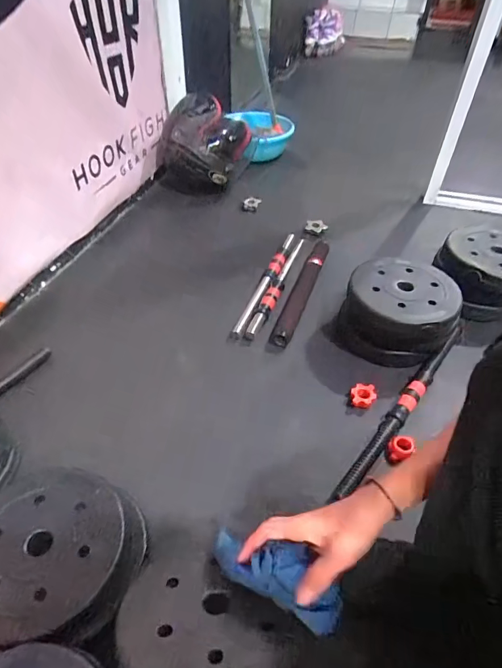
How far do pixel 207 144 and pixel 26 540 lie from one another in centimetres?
115.7

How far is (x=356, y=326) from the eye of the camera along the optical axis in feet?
2.833

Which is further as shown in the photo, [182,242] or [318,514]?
[182,242]

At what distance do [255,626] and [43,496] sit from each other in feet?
1.076

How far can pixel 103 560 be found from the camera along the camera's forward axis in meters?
0.505

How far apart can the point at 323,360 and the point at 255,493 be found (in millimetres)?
299

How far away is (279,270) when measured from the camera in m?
1.036

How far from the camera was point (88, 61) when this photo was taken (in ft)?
3.248

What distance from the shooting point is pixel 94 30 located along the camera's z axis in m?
0.993

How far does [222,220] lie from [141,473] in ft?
2.785

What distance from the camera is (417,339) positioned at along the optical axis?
0.782 m

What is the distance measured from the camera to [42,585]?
1.586 feet

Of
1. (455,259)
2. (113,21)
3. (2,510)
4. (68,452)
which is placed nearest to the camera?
(2,510)

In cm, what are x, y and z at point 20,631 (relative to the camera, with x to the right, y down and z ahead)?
(-25.7, 33.2, 45.3)

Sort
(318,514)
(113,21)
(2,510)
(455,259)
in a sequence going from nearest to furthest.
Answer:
(318,514)
(2,510)
(455,259)
(113,21)

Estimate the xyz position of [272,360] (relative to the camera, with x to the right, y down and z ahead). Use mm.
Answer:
(46, 55, 848)

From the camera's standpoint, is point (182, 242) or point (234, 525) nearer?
point (234, 525)

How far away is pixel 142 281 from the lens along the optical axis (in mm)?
1408

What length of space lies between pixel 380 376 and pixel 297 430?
217 mm

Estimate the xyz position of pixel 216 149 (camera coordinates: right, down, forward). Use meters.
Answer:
(-0.111, -0.594, 1.313)

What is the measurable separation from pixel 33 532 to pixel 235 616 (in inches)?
10.83

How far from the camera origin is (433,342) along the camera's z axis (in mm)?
797

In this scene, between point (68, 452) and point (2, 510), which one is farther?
point (68, 452)
